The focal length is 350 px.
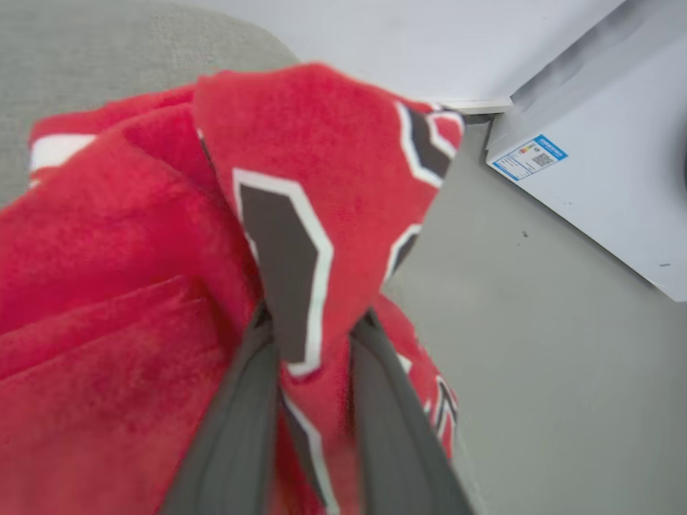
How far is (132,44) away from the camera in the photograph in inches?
6.85

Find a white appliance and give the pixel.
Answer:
(625, 179)

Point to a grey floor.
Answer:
(568,393)

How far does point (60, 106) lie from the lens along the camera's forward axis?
141 mm

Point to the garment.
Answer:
(88,249)

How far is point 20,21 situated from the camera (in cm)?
14.9

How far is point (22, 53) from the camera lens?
141mm

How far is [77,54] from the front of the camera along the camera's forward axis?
0.155 m

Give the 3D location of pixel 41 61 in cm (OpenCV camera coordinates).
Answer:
(-14.0, -9.2, 14.4)

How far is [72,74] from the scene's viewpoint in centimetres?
14.9

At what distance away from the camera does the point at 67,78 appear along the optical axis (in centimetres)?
14.7

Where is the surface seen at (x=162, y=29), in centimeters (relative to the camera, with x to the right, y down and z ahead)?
(-10.5, -13.3, 19.0)

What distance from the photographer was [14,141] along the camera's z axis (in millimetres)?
125
